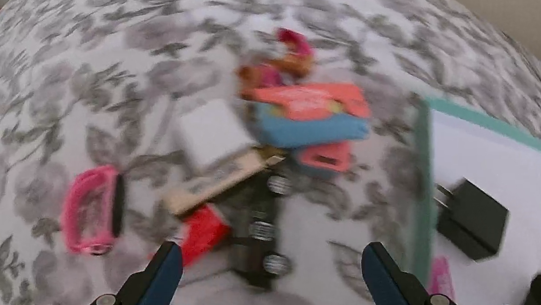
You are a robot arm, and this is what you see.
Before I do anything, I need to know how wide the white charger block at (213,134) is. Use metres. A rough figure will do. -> 0.04 metres
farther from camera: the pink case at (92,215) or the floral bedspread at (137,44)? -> the floral bedspread
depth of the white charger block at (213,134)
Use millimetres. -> 171 millimetres
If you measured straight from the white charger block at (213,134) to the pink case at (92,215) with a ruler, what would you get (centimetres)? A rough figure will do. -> 11 centimetres
